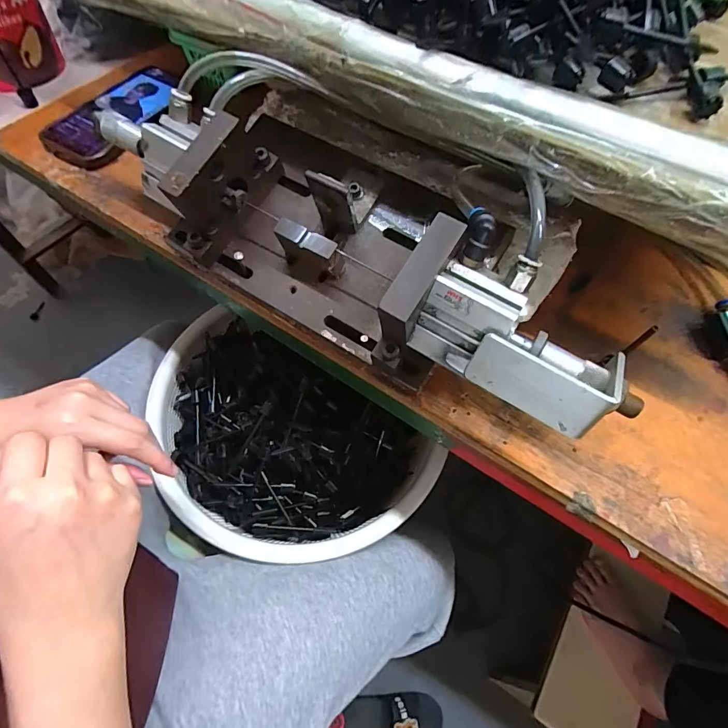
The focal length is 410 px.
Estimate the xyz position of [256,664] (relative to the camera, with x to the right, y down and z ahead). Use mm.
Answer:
(-86, 238, 326)

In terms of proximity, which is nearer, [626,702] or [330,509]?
[330,509]

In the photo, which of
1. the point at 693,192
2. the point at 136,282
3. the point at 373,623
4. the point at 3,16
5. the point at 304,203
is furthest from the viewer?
the point at 136,282

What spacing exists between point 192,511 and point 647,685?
730 mm

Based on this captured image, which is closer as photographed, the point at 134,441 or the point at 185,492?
the point at 134,441

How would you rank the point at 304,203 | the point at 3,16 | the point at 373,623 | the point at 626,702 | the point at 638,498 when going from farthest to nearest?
the point at 626,702 → the point at 3,16 → the point at 373,623 → the point at 304,203 → the point at 638,498

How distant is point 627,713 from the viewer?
0.63 m

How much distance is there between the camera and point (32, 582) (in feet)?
0.68

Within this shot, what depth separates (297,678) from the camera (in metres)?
0.34

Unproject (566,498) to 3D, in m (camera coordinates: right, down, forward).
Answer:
(0.139, 0.093, 0.282)

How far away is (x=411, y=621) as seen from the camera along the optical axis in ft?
1.38

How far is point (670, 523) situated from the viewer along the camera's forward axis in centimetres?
27.3

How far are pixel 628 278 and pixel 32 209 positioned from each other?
149.2cm

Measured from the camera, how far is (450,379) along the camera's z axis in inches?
12.41

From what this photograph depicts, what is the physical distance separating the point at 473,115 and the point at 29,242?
4.432ft

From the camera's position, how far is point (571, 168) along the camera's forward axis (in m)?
0.24

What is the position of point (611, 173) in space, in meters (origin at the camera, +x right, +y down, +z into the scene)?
(0.141, -0.109, 0.234)

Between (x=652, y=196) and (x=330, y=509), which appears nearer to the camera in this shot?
(x=652, y=196)

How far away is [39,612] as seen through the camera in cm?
20.6

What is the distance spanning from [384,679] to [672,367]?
801mm

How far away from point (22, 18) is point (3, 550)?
1.823ft

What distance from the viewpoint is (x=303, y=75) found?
29.0cm

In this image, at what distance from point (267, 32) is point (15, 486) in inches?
12.87
